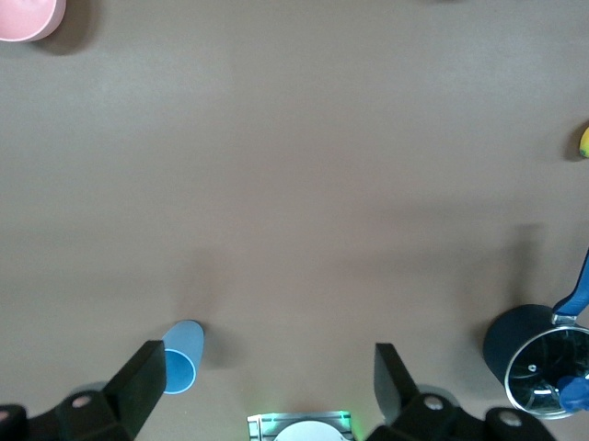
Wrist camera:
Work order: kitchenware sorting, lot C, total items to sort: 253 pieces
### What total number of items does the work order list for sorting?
The work order lists 253 pieces to sort.

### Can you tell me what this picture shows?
It looks down on a plain greyish surface with a few kitchen-type items near its edges, and two black gripper fingers reach in from the bottom.

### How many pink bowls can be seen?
One

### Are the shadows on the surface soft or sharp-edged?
Soft and blurry

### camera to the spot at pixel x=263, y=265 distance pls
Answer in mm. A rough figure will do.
Roughly 596 millimetres.

